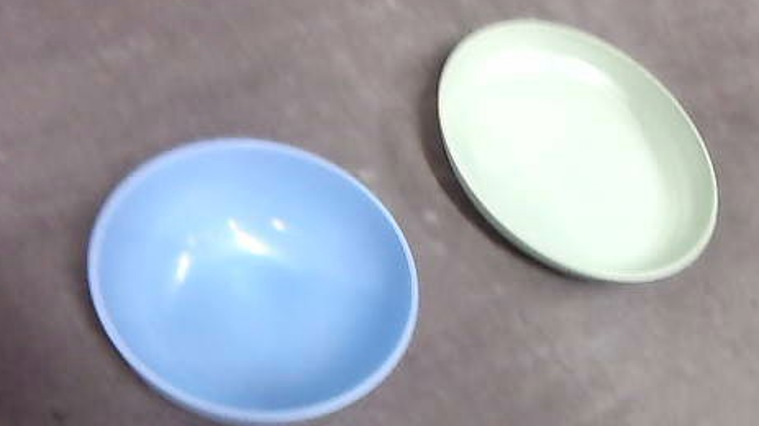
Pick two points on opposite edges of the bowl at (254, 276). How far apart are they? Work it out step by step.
Physical size ≈ 13.7 cm
Edges: (87, 280), (417, 280)
Size in the image = 417 − 87 = 330 px
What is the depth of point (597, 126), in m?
0.526
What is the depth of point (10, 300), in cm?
33.3
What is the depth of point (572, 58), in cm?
53.3
